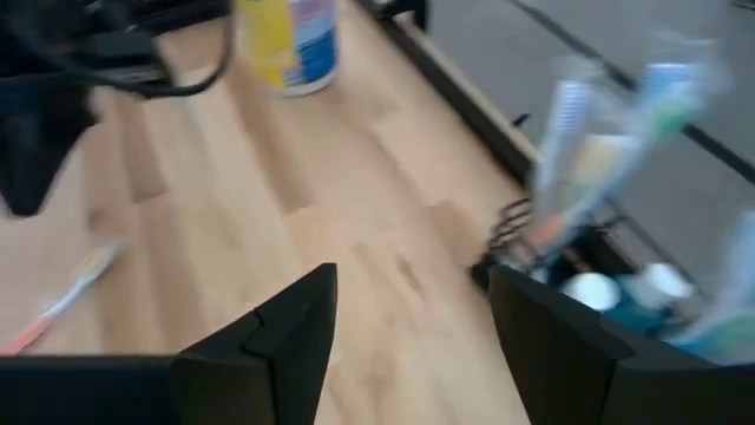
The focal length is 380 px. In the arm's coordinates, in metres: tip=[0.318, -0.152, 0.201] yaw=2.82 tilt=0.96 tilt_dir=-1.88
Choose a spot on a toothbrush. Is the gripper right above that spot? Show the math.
Toothbrush: at (98, 261)
Going straight down, the gripper lands at: (396, 400)
Gap right in the image ≈ -0.270 m
Gap up in the image ≈ 0.115 m
Image right, in the arm's axes = (cos(yaw), sin(yaw)) = (cos(2.82), sin(2.82)) = (-0.949, 0.316)
Image up, in the arm's axes = (-sin(yaw), cos(yaw)) = (-0.316, -0.949)
Move = gap right · image right + gap up · image up = -0.270 · (-0.949, 0.316) + 0.115 · (-0.316, -0.949) = (0.220, -0.194) m
Target = tip + move = (0.318, -0.152) + (0.220, -0.194) = (0.538, -0.346) m
Distance to move = √(0.220² + (-0.194)²) = 0.293 m
Lined up (within 0.02 m)? 0.293 ≥ 0.02, so no
